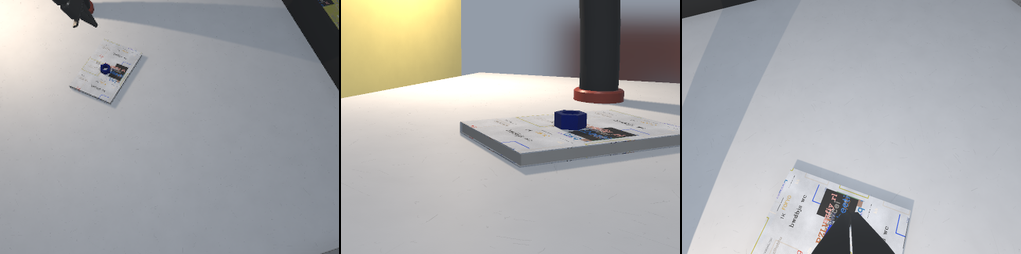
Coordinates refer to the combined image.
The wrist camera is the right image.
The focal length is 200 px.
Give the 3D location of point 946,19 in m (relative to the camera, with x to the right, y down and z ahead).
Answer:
(0.282, -0.318, 0.583)

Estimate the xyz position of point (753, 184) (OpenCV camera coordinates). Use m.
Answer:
(-0.186, 0.109, 0.374)

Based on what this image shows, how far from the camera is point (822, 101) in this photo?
1.504 ft

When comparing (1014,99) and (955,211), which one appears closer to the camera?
(955,211)

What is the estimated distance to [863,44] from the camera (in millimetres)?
542

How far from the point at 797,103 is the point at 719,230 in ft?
0.913

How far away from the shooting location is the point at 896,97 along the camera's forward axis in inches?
18.08

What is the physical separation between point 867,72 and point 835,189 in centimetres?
29.7

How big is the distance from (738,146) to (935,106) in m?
0.437

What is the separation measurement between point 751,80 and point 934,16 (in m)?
0.554

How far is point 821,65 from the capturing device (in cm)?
51.0

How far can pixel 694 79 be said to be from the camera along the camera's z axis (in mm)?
499

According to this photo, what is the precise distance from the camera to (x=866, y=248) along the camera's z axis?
7.9 cm

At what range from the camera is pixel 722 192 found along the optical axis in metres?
0.369

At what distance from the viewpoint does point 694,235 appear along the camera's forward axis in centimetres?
33.7

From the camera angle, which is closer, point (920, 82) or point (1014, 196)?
point (1014, 196)

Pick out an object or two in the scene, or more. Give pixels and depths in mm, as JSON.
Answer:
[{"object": "book", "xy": [818, 210], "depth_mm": 338}]

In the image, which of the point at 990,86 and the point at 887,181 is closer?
the point at 887,181
